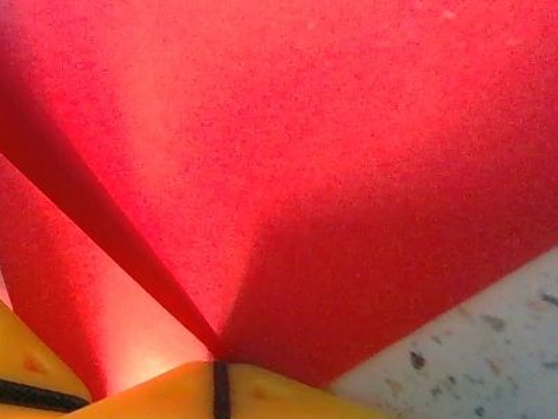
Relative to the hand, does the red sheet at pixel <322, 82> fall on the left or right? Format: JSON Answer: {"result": "right"}
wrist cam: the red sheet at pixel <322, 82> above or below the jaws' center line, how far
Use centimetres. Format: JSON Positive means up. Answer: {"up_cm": 5.5}
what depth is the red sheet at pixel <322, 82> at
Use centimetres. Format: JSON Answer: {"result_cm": 6.2}
